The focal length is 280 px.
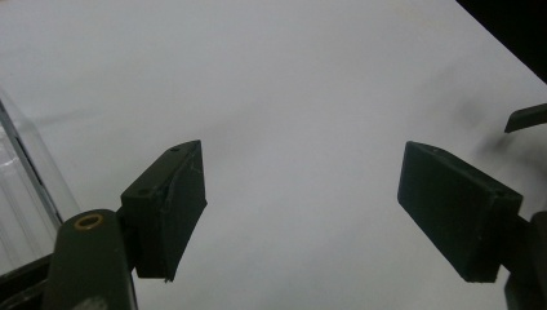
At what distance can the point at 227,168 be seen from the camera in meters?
0.221

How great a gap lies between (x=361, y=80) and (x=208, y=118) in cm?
17.6

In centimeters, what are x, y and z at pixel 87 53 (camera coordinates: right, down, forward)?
(-15.3, -8.3, 22.8)

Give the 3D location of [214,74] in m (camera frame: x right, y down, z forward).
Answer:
(-0.054, -0.074, 0.254)

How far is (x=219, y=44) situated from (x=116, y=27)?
0.090 meters

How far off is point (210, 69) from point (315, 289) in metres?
0.203

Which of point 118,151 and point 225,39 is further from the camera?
point 225,39

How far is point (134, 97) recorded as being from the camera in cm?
22.4

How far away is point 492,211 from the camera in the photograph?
6.9 cm

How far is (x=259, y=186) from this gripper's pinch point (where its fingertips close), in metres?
0.115

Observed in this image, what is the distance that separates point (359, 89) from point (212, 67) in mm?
155

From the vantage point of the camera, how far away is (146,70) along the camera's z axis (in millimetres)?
236

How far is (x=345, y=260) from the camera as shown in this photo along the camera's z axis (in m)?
0.217

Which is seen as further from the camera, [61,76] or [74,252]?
[61,76]

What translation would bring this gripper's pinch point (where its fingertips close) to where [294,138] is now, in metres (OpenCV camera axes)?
(0.009, -0.017, 0.139)

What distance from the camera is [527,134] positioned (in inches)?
13.99

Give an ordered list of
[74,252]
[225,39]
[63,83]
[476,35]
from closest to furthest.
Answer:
[74,252]
[63,83]
[225,39]
[476,35]

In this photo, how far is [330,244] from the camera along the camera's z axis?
219mm

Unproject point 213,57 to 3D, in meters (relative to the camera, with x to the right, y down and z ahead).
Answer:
(-0.056, -0.091, 0.261)

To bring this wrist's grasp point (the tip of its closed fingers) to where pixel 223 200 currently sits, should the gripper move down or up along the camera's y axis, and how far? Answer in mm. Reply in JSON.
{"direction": "down", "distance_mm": 32}

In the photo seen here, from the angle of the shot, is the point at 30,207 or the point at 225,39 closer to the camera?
the point at 30,207

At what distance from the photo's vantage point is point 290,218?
0.219 meters

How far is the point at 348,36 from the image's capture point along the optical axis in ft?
1.087

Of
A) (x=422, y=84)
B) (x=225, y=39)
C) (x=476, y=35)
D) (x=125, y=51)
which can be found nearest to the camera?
(x=125, y=51)

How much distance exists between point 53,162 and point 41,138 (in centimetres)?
2.0

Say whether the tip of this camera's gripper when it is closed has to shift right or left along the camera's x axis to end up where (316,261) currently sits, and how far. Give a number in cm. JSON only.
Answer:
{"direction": "right", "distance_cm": 2.3}

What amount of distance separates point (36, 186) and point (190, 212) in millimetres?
161
